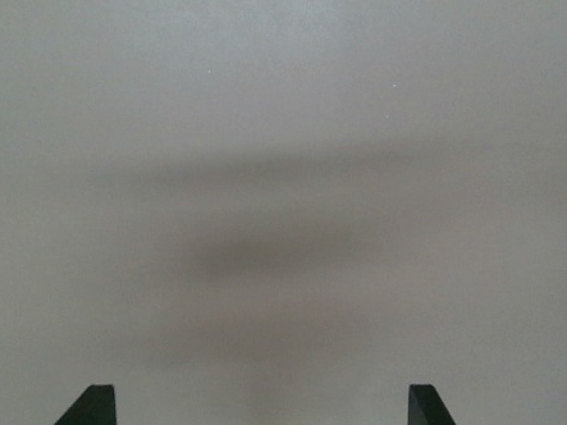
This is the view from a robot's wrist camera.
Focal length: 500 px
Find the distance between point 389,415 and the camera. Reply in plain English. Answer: Point 389,415 sits 65.9 cm from the camera.
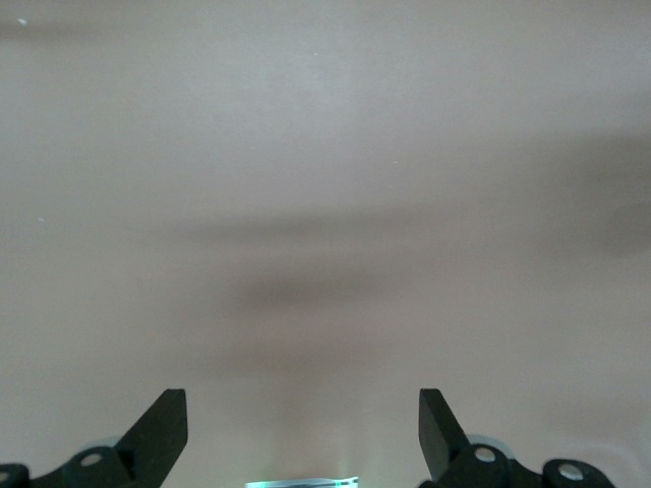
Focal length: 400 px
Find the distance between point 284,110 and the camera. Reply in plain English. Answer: Point 284,110 sits 51.8 cm from the camera.
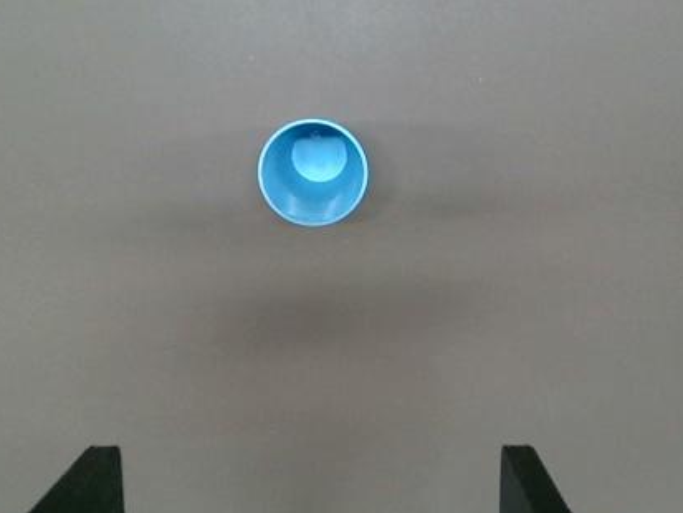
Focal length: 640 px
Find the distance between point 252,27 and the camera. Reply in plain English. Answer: Point 252,27 sits 52.4 cm from the camera.
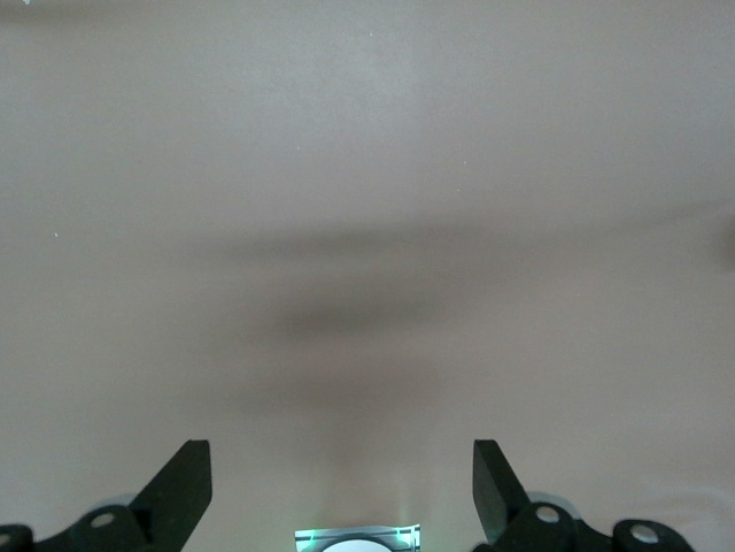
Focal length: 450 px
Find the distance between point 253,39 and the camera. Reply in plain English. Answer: Point 253,39 sits 47.3 cm from the camera.
